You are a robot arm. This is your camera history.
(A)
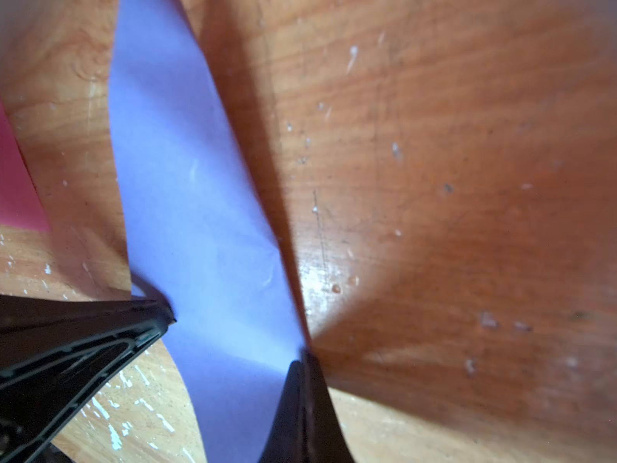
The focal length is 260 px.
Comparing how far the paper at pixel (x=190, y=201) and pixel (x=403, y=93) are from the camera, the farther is the paper at pixel (x=190, y=201).
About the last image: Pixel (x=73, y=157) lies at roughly 4.6 inches from the camera.
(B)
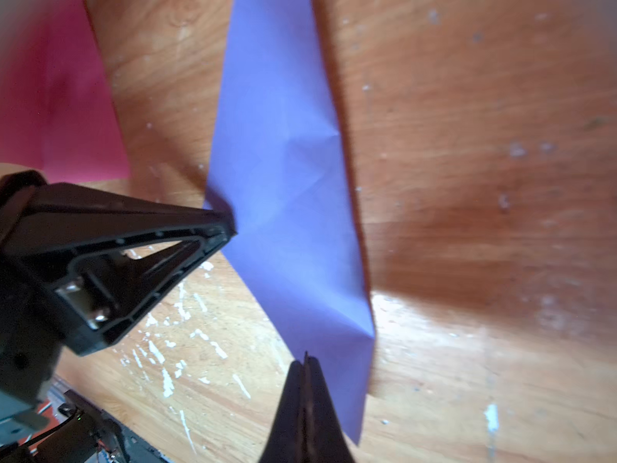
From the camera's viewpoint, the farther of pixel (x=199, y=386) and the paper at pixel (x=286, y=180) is pixel (x=199, y=386).
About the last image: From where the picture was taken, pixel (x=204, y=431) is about 9.2 inches away.
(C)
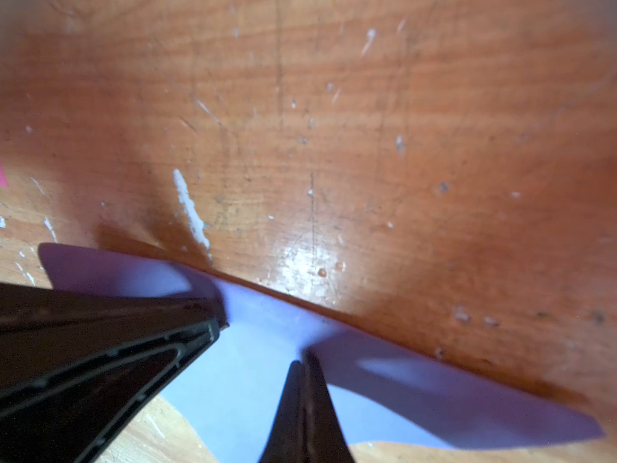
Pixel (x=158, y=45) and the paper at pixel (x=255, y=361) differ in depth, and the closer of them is pixel (x=158, y=45).
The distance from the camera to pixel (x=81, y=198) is 4.6 inches.
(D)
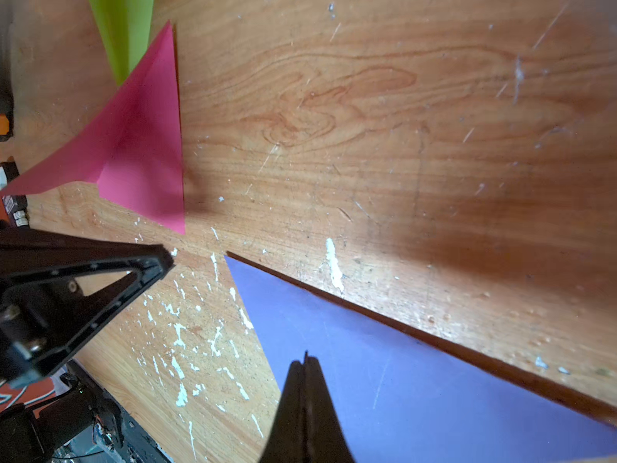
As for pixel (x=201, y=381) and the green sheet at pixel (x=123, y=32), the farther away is pixel (x=201, y=381).
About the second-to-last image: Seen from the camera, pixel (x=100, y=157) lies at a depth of 4.1 inches.
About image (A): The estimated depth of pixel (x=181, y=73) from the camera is 3.0 inches.
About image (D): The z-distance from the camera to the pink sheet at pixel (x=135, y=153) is 9.0 inches.
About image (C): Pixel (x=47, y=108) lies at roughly 4.2 inches from the camera.
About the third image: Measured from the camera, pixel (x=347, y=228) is 3.0 inches away.
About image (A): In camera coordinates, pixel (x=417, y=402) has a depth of 3.3 inches.
